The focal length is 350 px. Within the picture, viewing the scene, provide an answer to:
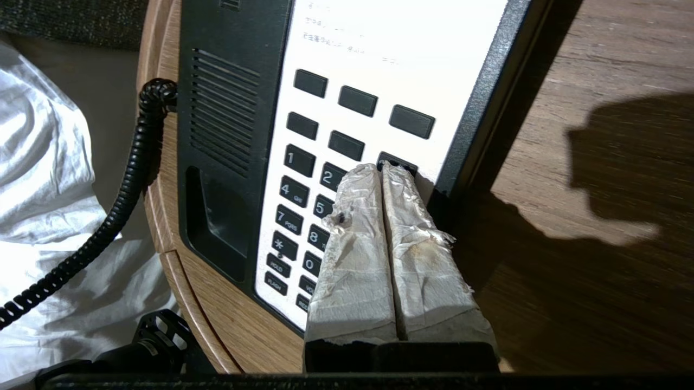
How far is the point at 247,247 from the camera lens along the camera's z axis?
0.623 ft

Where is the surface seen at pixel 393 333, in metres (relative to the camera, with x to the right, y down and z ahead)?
(0.009, 0.028, 0.069)

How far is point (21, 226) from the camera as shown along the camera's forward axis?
0.47 metres

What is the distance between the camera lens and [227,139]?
156 millimetres

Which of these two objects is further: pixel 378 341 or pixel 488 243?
pixel 488 243

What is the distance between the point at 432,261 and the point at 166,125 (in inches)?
9.26

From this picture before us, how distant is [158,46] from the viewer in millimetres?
238

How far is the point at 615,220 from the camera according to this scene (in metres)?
0.13

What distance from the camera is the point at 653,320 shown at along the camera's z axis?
0.414 ft

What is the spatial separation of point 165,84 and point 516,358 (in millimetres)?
256

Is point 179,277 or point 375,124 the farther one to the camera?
point 179,277

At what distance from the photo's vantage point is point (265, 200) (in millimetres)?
157

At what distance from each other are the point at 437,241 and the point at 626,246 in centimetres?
9.1

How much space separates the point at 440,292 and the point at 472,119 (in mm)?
55

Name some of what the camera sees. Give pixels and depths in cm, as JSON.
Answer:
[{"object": "printed text", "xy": [335, 43], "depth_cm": 11.5}]

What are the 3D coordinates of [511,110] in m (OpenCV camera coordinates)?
(0.066, -0.034, 0.138)

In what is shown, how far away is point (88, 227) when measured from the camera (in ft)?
1.62
